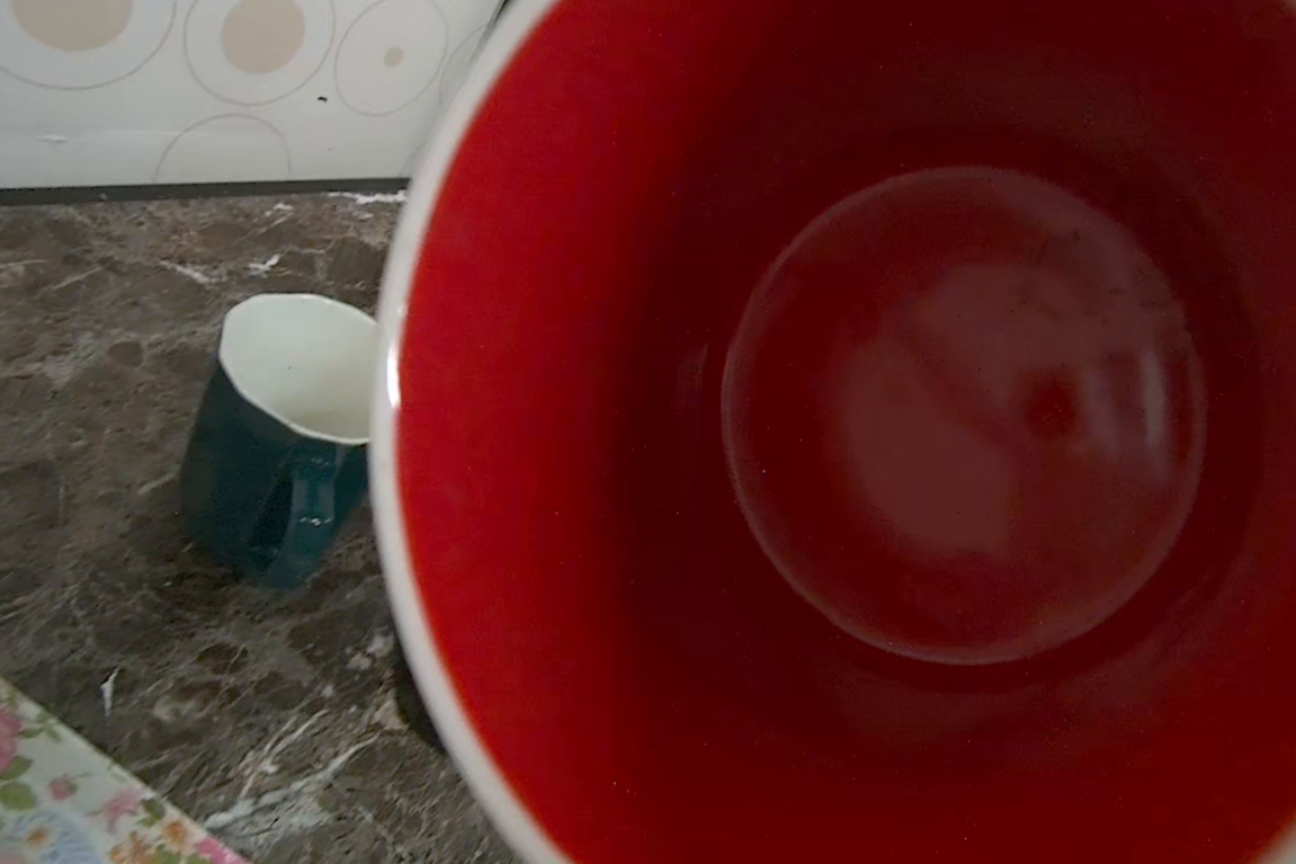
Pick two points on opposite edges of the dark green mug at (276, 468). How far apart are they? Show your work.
Actual span ≈ 12.8 cm
Opposite edges: (246, 578), (325, 296)
Span in the image = √((325 − 246)² + (578 − 296)²) = 293 px
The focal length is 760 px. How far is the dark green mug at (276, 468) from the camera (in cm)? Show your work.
Distance = focal length × actual span / span in the image = 760 × 12.8 / 293 = 33.2 cm
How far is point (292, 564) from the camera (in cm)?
29.7
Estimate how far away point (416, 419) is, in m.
0.07
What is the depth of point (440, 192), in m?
0.07
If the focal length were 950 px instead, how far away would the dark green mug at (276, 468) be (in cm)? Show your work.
Distance = focal length × actual span / span in the image = 950 × 12.8 / 293 = 41.5 cm
